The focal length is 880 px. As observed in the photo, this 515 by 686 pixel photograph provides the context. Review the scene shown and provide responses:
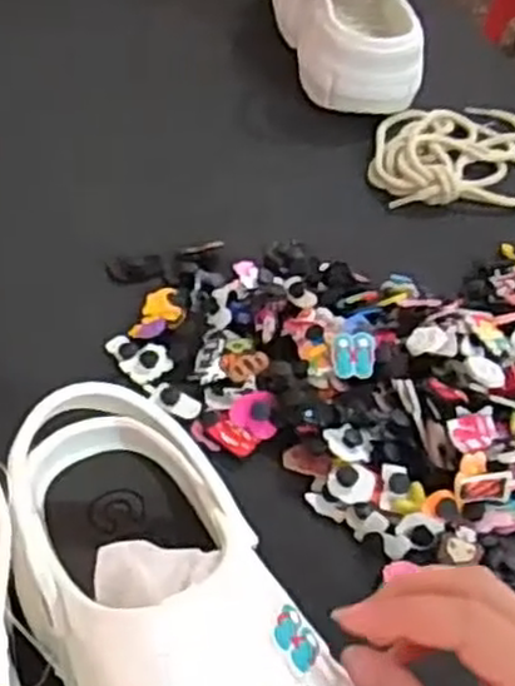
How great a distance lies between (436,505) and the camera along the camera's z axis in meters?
0.45

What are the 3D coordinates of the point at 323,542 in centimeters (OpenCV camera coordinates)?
(3.4, 10.2, 44.3)

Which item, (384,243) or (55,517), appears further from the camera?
(384,243)

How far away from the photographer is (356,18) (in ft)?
2.51

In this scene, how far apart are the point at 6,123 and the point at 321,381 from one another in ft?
1.22

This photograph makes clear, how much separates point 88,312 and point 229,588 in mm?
291

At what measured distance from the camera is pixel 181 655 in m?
0.28

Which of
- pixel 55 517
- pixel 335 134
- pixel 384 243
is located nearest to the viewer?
pixel 55 517

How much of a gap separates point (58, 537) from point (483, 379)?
250mm

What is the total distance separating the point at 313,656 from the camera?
31.7 cm

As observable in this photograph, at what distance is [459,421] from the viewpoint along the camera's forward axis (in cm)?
47.8

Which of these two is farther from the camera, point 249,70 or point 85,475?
point 249,70

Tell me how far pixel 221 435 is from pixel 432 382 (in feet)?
0.39

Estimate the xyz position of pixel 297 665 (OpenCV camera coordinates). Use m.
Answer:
(0.014, 0.114, 0.305)

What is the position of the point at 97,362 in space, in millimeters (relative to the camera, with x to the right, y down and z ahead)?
(-95, 13, 519)

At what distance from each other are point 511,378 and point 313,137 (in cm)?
27.6

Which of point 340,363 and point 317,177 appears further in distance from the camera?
point 317,177

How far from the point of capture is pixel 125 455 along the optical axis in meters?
0.41

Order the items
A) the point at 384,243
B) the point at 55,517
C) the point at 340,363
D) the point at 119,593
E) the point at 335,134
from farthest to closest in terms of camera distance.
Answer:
the point at 335,134
the point at 384,243
the point at 340,363
the point at 55,517
the point at 119,593

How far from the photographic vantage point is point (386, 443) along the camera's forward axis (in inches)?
18.58

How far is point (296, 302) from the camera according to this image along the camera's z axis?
0.55 m

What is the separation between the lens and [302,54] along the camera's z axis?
73.5cm

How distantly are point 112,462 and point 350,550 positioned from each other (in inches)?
5.07
